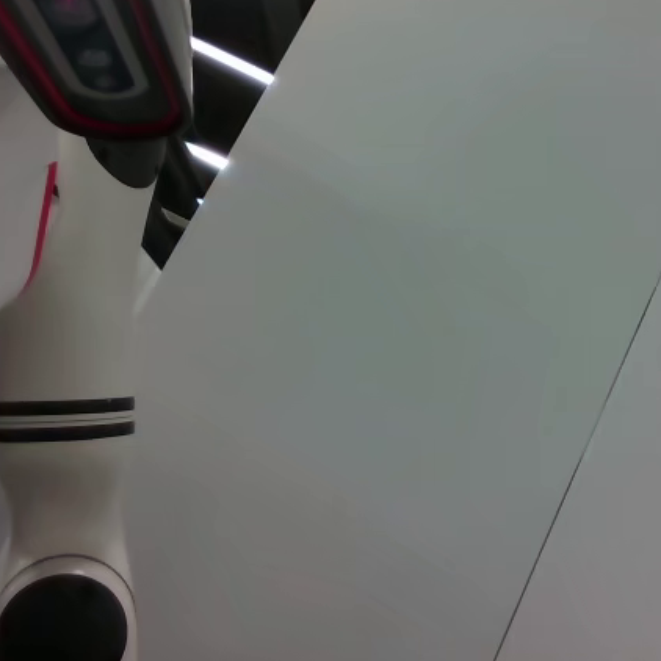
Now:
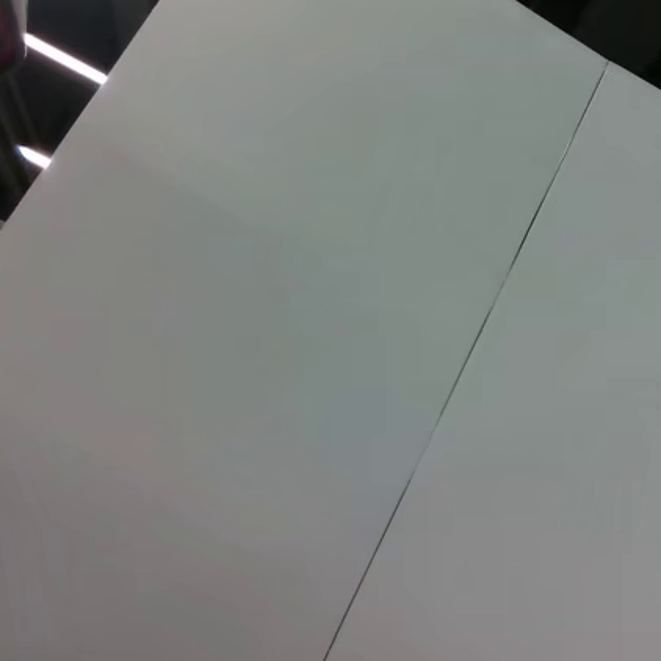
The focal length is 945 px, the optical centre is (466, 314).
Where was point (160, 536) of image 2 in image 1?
[331, 535]
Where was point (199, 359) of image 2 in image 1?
[360, 362]
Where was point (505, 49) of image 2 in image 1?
[654, 28]
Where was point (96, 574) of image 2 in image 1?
[273, 572]
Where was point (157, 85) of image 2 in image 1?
[309, 94]
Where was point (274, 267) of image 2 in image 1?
[428, 268]
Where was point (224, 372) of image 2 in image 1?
[384, 374]
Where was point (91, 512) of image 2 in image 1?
[266, 513]
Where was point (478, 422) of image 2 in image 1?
[638, 418]
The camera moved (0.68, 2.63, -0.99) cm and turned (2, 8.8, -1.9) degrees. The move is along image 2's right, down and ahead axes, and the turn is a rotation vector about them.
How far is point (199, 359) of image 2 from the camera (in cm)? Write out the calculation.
In image 1: (360, 362)
Lens distortion: small
Corrected for the turn = (360, 362) rotated by (-2, -8.8, 1.9) degrees = (207, 391)
Disparity in y = 391 - 359 = 32 px
Pixels from centre = 391 - 314 = 77 px
Depth = (focal length * move down - pixels from centre * move ahead) / disparity = (945 * 2.63 - 77 * (-0.99)) / 32 = (2485.35 - (-76.23)) / 32 = 2561.58 / 32 = 80.0 cm
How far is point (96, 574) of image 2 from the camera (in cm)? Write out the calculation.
In image 1: (273, 572)
Lens distortion: small
Corrected for the turn = (273, 572) rotated by (-2, -8.8, 1.9) degrees = (103, 611)
Disparity in y = 611 - 574 = 37 px
Pixels from centre = 611 - 314 = 297 px
Depth = (focal length * move down - pixels from centre * move ahead) / disparity = (945 * 2.63 - 297 * (-0.99)) / 37 = (2485.35 - (-294.03)) / 37 = 2779.38 / 37 = 75.1 cm
